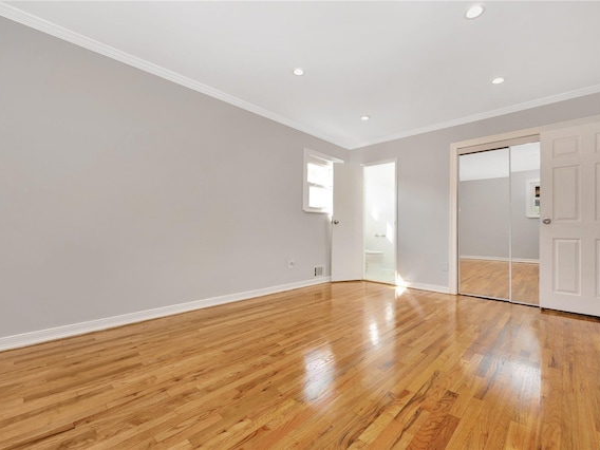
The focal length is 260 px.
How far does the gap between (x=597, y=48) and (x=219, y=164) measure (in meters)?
3.95

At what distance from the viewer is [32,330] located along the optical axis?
2100mm

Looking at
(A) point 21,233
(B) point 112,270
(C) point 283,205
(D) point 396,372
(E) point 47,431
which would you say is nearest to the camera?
(E) point 47,431

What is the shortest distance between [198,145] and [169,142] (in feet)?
1.05

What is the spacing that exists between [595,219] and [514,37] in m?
2.22

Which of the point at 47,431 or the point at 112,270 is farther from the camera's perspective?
the point at 112,270

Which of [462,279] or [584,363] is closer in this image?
[584,363]

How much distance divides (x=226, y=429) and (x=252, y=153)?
313cm

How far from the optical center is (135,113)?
2.63 m

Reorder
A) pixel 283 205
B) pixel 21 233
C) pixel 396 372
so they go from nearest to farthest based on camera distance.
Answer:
pixel 396 372, pixel 21 233, pixel 283 205

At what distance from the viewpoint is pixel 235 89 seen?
318 centimetres

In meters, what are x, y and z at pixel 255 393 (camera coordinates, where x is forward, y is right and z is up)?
(1.47, -0.25, -0.96)

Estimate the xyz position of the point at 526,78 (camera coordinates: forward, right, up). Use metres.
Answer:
(2.85, 2.51, 1.62)

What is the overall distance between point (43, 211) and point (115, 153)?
2.49 ft

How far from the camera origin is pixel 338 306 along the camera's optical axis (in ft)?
10.4

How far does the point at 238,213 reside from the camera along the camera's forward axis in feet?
11.2

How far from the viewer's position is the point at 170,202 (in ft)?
9.32

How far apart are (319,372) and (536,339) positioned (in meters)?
2.00

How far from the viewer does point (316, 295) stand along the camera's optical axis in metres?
3.74

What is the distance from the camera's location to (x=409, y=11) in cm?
200

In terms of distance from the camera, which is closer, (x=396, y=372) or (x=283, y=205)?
(x=396, y=372)

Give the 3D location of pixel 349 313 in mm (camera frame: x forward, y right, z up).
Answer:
(2920, 557, -998)

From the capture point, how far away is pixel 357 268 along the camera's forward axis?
16.0ft
